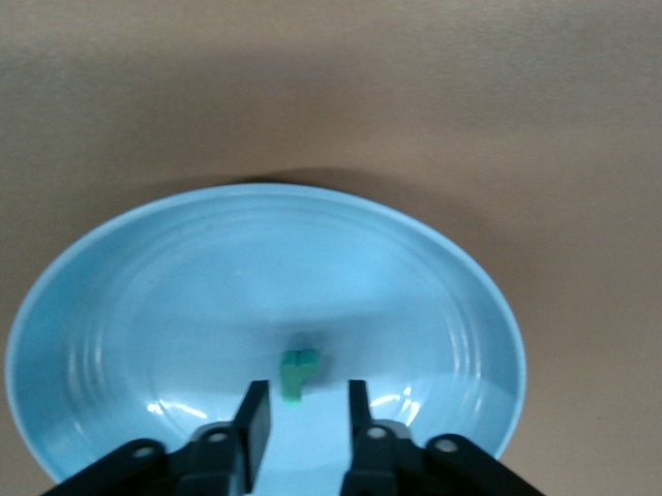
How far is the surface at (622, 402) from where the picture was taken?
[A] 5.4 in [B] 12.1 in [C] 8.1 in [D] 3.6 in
C
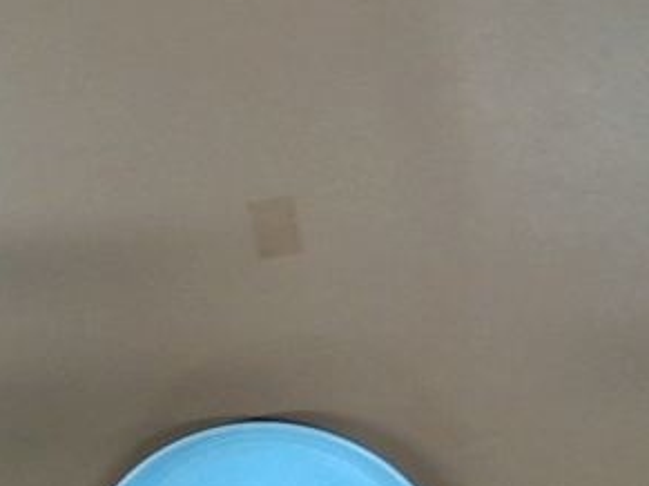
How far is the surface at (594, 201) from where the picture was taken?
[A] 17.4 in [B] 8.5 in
A
